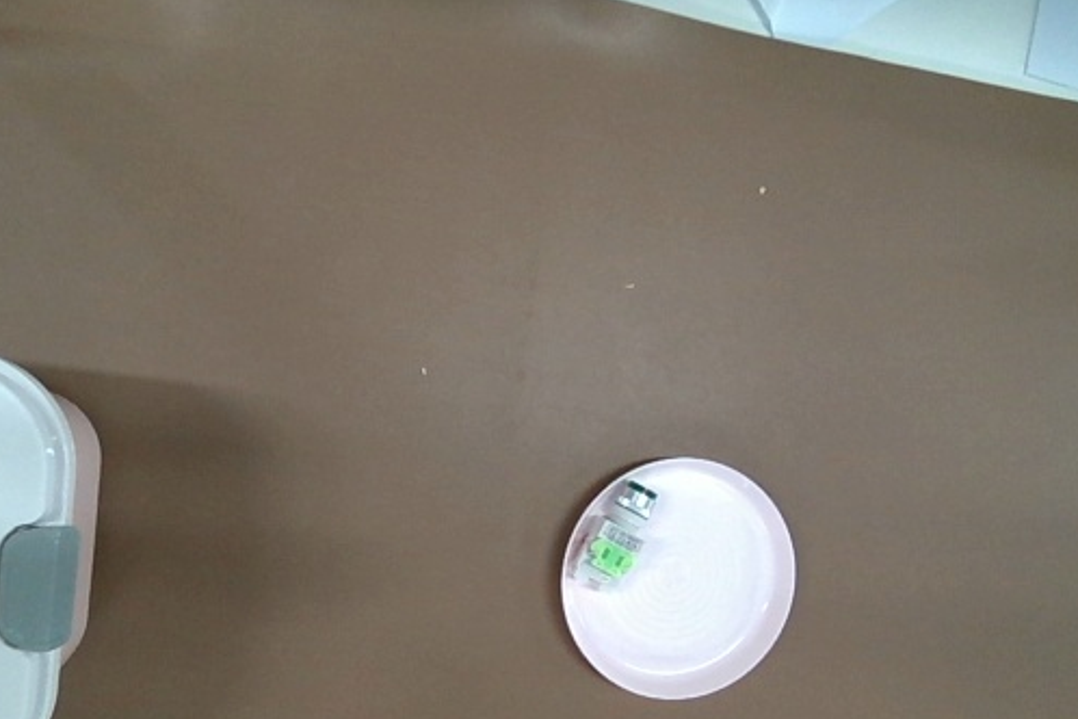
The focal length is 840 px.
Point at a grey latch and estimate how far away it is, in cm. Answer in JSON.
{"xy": [37, 587], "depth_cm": 43.4}
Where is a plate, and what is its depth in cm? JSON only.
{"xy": [721, 609], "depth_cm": 65.7}
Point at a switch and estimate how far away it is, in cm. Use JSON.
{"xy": [620, 546], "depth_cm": 61.2}
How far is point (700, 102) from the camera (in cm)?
63.2
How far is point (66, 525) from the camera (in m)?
0.443
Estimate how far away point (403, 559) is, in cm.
61.9
